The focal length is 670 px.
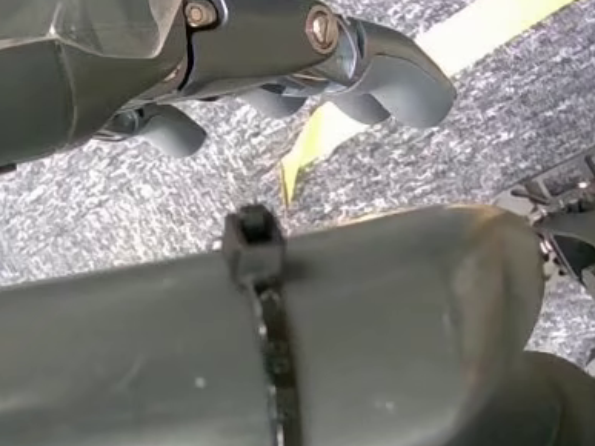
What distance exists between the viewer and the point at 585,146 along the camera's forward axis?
21.63 inches

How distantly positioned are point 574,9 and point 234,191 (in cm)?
38.7

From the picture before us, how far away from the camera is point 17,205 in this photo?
95.8 cm

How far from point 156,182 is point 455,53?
0.394 m

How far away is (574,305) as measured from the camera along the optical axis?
0.605m

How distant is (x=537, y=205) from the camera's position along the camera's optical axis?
22.31 inches

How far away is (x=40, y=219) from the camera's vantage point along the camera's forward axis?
94.5 centimetres

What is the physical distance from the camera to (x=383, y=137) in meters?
0.640

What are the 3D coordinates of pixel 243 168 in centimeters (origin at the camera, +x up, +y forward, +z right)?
(5.9, 73.7, -6.0)

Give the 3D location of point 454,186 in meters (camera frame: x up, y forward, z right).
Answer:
(0.032, 0.620, 0.144)

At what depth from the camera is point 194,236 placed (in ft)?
2.653

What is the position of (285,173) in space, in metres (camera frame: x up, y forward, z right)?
(0.052, 0.711, -0.014)

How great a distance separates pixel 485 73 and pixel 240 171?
0.937 feet

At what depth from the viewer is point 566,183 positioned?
54.9cm

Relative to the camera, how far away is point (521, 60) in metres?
0.554

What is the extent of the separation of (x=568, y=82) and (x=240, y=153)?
337 mm

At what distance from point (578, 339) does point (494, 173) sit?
0.574 feet
